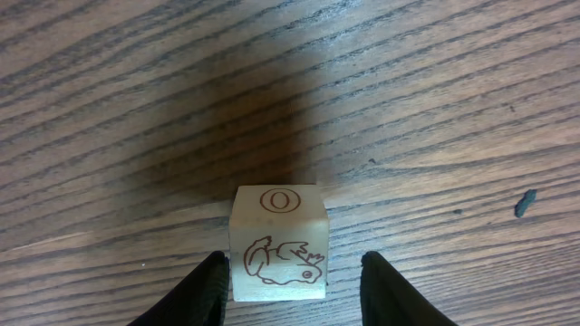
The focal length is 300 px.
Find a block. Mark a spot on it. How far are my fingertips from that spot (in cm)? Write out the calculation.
Where the fingertips would meet: at (288, 267), depth ≈ 9.5 cm
Block: at (278, 220), depth ≈ 9.0 cm
Ahead = object depth - fingertip depth = 9.0 - 9.5 = -0.5 cm
Right of the fingertips ≈ -0.3 cm
Down from the fingertips ≈ -1.6 cm
Distance = √(ahead² + right² + down²) = √((-0.5)² + (-0.3)² + (-1.6)²) = 1.7 cm
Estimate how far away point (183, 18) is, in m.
0.097
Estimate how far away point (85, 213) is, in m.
0.116
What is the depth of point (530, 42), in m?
0.104
